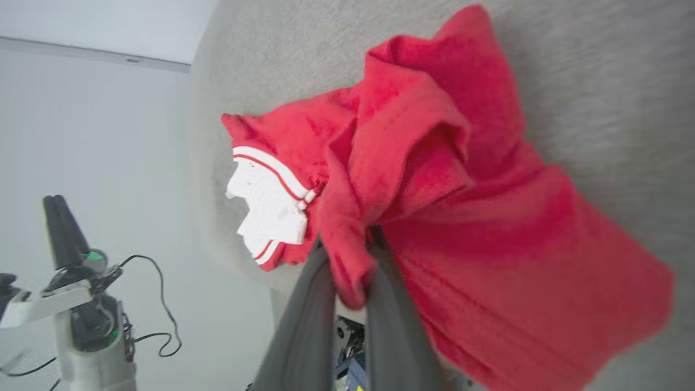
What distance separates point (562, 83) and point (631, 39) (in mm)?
26

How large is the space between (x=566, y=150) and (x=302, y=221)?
0.618 feet

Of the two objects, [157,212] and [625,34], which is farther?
[157,212]

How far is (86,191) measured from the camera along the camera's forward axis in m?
0.733

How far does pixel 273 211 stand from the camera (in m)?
0.264

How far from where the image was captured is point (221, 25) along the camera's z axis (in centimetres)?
39.8

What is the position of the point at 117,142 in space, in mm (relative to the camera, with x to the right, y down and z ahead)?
(-700, -150, 784)

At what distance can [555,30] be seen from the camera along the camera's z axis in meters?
0.112

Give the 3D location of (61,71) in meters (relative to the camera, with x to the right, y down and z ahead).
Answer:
(-0.806, -0.338, 0.700)

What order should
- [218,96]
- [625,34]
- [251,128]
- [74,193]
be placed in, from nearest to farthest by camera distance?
[625,34] < [251,128] < [218,96] < [74,193]

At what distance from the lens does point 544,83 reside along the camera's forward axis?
0.117 m

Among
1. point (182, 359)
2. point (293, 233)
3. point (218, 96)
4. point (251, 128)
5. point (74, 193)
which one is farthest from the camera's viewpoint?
point (182, 359)

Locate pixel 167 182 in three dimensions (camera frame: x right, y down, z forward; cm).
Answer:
(-57.9, -3.0, 84.4)

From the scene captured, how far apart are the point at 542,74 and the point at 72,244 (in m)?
0.452

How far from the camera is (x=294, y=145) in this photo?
234 millimetres

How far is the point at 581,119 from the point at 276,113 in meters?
0.226

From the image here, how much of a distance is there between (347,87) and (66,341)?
406mm

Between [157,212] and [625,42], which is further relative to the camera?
[157,212]

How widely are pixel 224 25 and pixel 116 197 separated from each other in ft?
2.265

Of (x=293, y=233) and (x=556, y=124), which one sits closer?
(x=556, y=124)

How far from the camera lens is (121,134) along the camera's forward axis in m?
0.792

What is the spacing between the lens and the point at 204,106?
46.1cm

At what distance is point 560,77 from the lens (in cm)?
11.3
